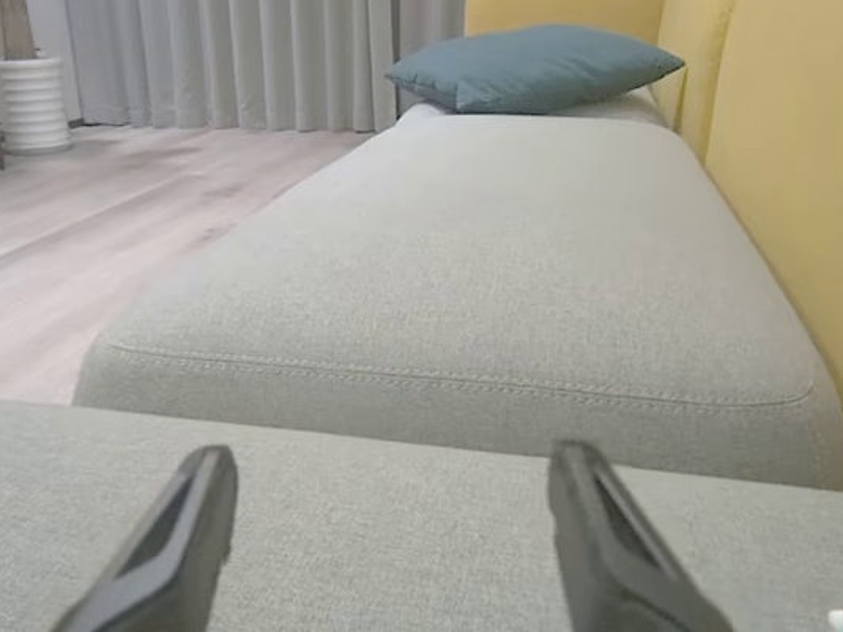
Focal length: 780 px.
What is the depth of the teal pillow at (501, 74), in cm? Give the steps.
Actual size ≈ 51.9 cm
Edge pixels: (407, 89), (663, 51)
Size in pixels = √((663 − 407)² + (89 − 51)²) = 259 px
Depth = focal length × actual size / size in pixels = 780 × 51.9 / 259 = 156.3 cm
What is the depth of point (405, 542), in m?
0.281
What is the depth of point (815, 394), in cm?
50.2
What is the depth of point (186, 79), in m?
3.783
